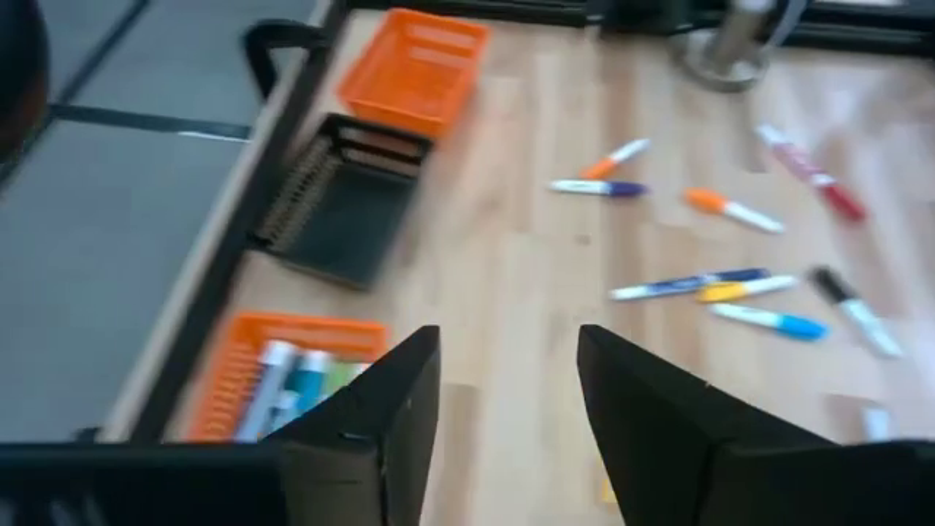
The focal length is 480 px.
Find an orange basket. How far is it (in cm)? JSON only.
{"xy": [406, 85], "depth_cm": 54.1}
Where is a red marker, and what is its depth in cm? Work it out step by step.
Location: (791, 155)
Edge pixels: (759, 128), (860, 218)
Apparent span = sqrt((860 - 759)^2 + (218 - 128)^2) = 135 px
Real span: about 13.4 cm
Depth = focal length * real span / apparent span = 480 * 13.4 / 135 = 47.6 cm
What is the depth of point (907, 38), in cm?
56.3
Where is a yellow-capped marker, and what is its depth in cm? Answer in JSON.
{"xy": [725, 291], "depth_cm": 40.2}
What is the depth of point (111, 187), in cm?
154.0
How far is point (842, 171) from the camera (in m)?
0.480
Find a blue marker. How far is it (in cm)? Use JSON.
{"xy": [666, 287], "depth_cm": 40.6}
